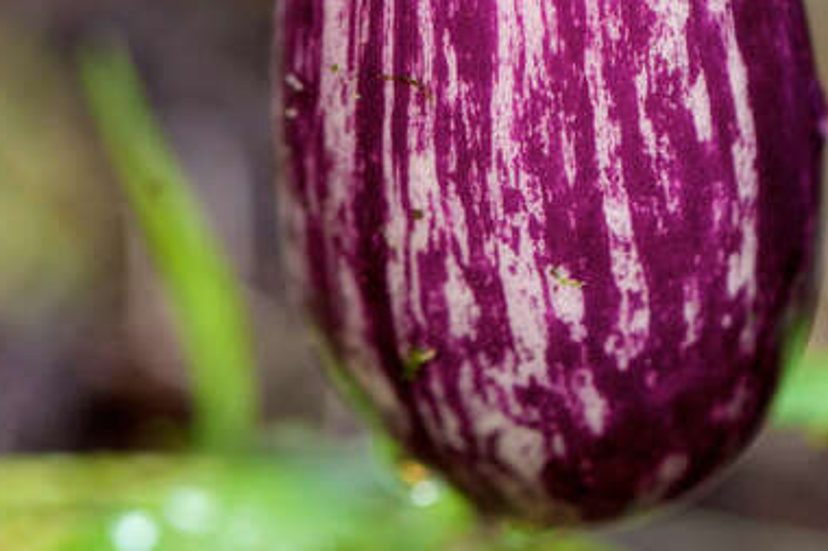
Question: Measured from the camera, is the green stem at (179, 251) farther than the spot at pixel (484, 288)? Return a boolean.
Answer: true

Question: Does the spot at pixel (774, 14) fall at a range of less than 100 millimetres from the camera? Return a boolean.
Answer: false

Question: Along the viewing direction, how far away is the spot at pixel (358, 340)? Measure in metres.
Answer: Depth: 0.272 metres.

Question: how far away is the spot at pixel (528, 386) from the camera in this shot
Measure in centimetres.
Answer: It's 26.7 centimetres away.

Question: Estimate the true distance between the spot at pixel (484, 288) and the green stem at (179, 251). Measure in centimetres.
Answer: They're about 10.6 centimetres apart.

